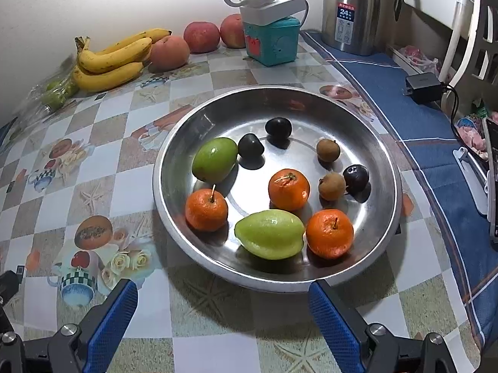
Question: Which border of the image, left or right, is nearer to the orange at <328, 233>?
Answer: Right

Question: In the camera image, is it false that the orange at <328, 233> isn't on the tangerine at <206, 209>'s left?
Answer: No

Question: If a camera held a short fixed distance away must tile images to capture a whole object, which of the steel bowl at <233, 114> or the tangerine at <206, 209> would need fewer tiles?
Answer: The tangerine

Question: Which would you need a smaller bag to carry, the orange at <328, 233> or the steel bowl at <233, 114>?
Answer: The orange

